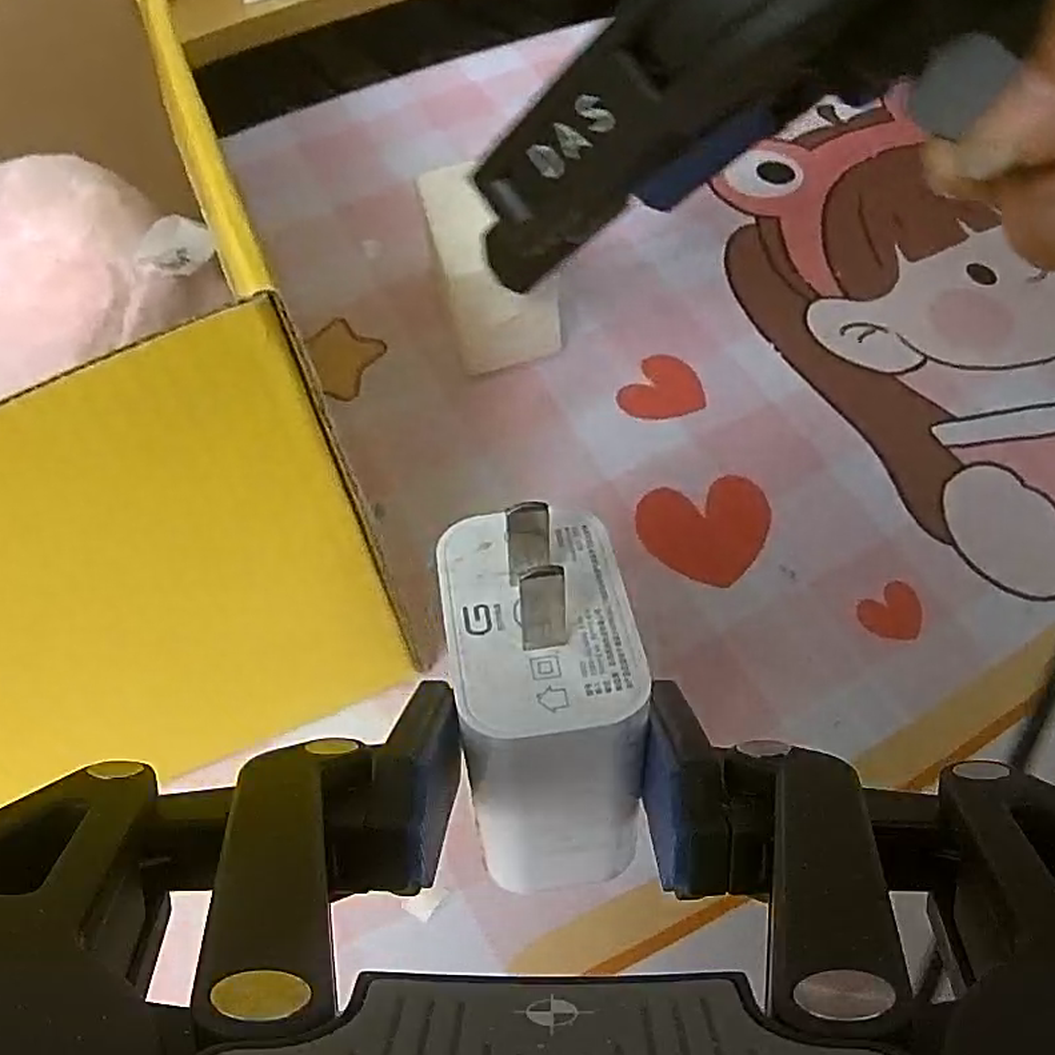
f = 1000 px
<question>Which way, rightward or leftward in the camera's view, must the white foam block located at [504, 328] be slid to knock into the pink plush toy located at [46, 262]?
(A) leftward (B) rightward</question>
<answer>A</answer>
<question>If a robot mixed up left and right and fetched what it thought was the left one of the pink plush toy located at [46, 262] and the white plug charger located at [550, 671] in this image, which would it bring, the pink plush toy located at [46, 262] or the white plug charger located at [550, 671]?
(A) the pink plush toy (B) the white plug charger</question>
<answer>B</answer>
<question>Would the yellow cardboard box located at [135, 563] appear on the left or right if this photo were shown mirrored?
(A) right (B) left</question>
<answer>A</answer>
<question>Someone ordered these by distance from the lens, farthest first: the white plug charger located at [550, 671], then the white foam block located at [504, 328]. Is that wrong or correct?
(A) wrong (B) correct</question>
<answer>A</answer>
